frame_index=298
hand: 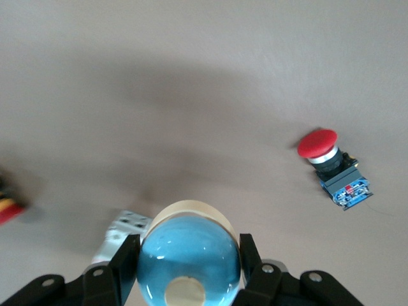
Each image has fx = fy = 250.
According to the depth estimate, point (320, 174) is 24.9 cm from the camera.
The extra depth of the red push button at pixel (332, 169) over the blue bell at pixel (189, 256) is 10.9 cm.
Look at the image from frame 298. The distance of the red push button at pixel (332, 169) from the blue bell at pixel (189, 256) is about 17.2 cm.
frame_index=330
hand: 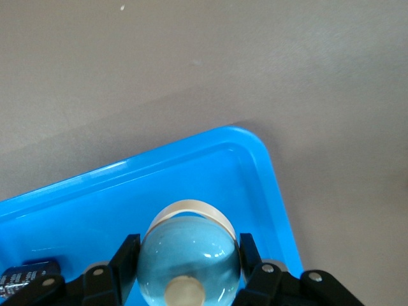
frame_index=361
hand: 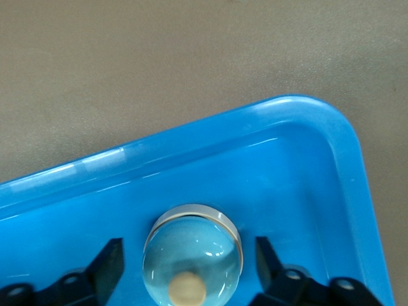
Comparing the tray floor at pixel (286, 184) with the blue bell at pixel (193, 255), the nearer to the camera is the blue bell.
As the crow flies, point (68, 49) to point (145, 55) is 4.9 cm.
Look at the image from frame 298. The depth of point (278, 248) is 29.6 cm.
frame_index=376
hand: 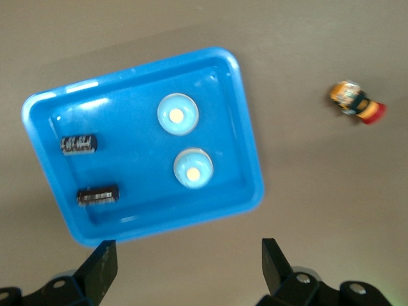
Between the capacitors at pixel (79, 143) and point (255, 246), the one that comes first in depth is the capacitors at pixel (79, 143).
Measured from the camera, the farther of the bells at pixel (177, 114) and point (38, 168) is point (38, 168).
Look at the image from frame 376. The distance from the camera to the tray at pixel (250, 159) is 39.2 cm.
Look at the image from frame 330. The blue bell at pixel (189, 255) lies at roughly 12.6 cm from the camera.
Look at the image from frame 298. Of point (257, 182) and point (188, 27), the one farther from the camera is point (257, 182).
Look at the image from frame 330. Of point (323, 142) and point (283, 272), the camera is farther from point (323, 142).
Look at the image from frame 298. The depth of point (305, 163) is 26.1 cm.
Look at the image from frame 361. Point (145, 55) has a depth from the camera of 15.2 cm.
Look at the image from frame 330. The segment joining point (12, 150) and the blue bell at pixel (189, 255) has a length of 23.4 cm.
